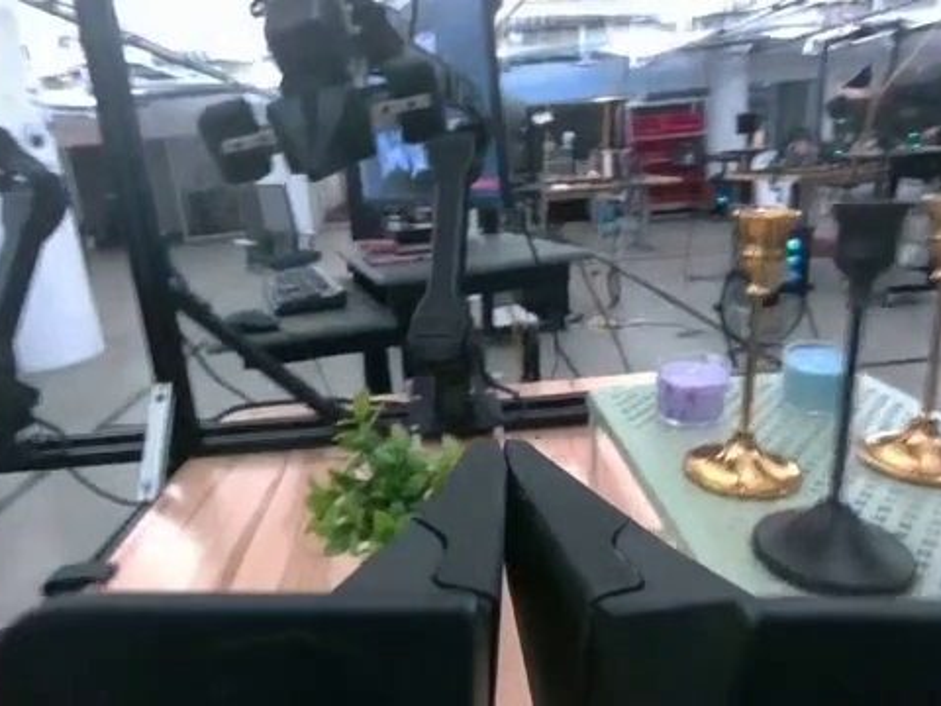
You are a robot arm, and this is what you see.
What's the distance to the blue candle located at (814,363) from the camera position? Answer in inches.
18 in.
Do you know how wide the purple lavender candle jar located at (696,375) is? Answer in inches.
2 in.
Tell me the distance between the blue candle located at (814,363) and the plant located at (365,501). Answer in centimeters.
34 cm.
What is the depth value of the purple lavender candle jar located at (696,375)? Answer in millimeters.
468 mm.
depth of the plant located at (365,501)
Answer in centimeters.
48 cm.
